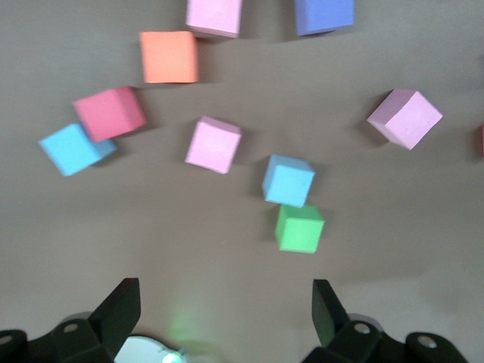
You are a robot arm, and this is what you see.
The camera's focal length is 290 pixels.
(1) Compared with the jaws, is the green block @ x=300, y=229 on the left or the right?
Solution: right
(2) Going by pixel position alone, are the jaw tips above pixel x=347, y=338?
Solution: yes
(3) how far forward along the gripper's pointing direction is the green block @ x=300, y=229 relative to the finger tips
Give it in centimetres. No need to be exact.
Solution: 31 centimetres
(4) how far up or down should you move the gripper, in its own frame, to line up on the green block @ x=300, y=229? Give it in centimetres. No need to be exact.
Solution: 4 centimetres down
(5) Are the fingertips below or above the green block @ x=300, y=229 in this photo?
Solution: below
